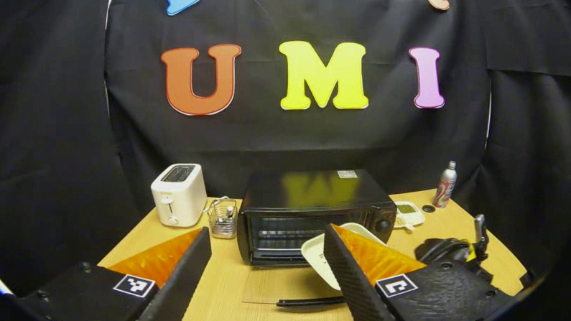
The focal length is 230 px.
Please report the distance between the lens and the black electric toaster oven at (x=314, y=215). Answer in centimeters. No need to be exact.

about 42 centimeters

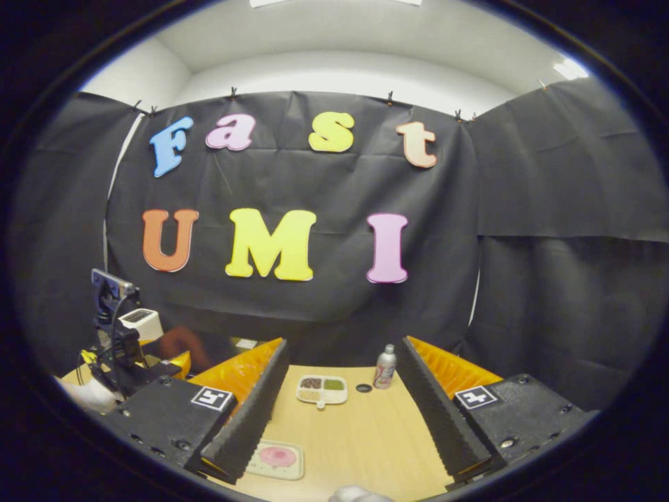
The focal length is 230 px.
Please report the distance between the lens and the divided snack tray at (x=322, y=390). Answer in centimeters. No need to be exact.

about 57 centimeters

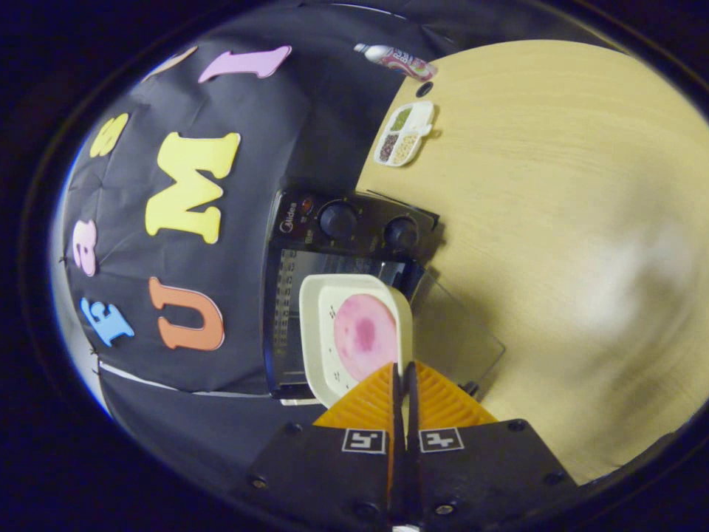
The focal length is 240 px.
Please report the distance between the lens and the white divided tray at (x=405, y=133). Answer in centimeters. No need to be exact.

about 37 centimeters

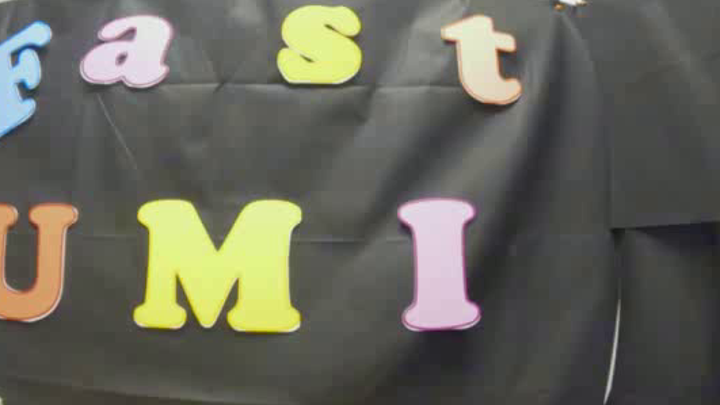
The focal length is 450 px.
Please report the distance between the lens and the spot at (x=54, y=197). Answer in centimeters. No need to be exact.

about 73 centimeters

